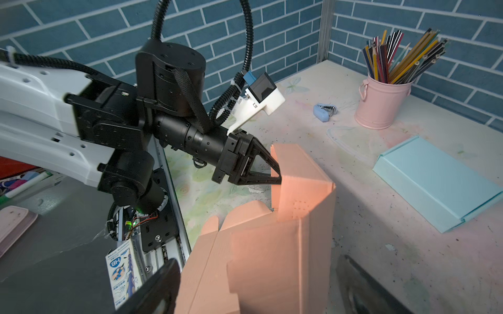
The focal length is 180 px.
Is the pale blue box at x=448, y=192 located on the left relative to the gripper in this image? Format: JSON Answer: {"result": false}
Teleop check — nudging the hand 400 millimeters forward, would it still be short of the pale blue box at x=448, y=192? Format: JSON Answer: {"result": false}
